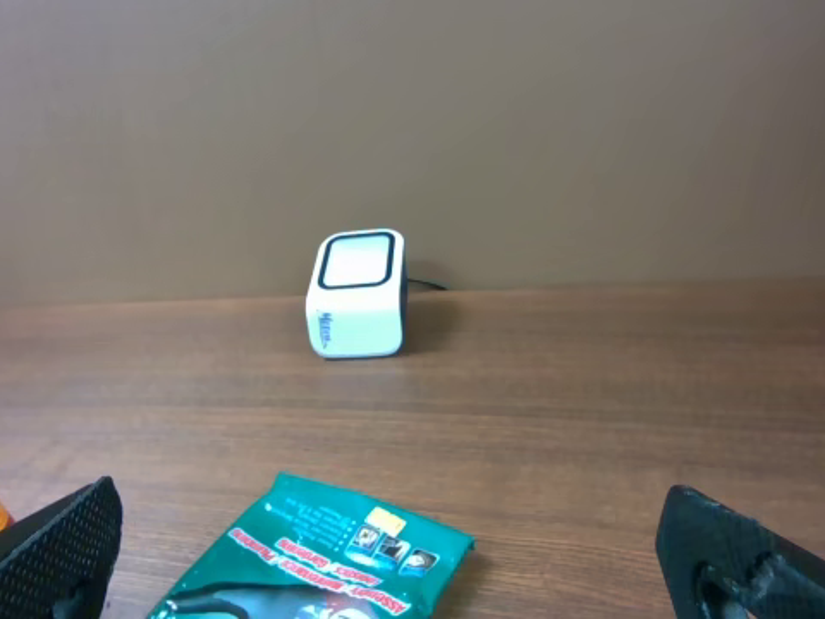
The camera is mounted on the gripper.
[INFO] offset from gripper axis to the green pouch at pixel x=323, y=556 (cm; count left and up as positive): [4, -18]
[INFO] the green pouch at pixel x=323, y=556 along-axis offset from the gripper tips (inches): 6
